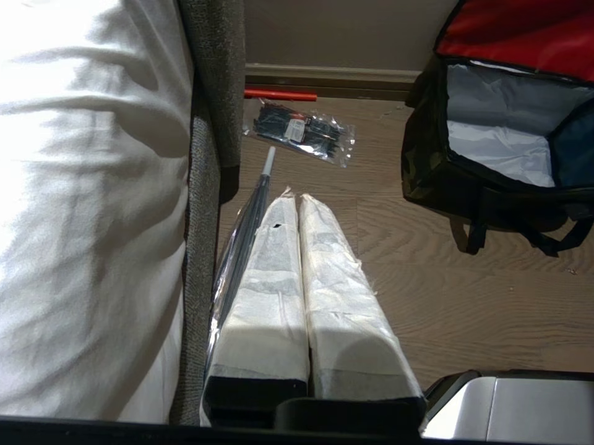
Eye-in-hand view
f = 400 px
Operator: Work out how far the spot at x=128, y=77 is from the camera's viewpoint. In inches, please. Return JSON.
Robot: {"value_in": 9.9}
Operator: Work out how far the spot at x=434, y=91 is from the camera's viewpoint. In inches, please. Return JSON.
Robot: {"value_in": 29.4}
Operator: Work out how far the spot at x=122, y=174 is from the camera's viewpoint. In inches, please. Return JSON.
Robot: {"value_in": 9.3}
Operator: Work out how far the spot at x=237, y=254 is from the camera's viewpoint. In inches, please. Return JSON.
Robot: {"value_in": 28.7}
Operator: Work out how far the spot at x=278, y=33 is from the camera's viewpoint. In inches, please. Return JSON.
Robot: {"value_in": 29.4}
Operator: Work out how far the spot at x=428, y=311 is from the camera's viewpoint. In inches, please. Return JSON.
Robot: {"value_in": 29.4}
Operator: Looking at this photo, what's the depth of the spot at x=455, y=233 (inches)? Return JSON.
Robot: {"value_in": 31.7}
